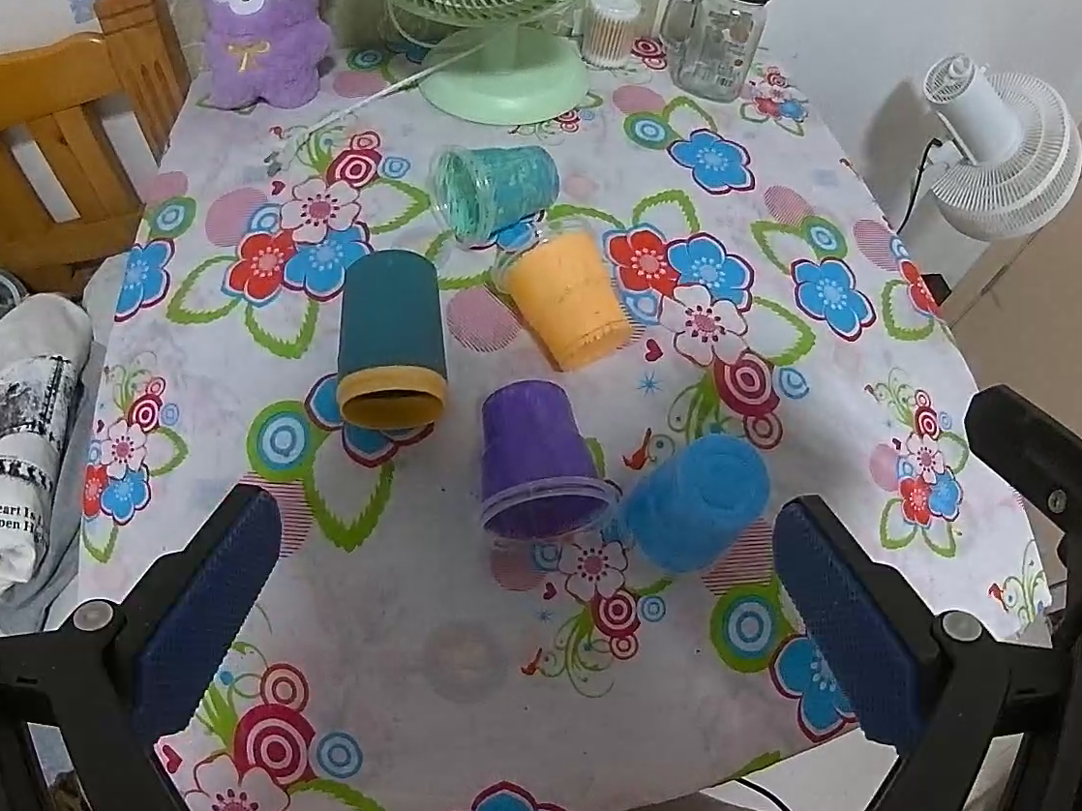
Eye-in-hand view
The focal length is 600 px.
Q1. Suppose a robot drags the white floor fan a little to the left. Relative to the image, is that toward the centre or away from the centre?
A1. Toward the centre.

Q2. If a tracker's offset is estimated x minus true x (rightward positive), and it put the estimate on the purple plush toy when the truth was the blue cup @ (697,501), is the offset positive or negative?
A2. Negative.

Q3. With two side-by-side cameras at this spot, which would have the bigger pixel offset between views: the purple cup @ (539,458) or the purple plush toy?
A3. The purple cup.

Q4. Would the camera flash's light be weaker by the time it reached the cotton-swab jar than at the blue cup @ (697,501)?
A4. Yes.

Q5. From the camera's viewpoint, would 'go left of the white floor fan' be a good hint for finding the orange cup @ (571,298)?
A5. Yes.

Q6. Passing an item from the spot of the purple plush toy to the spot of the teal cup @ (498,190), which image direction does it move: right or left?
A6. Right.

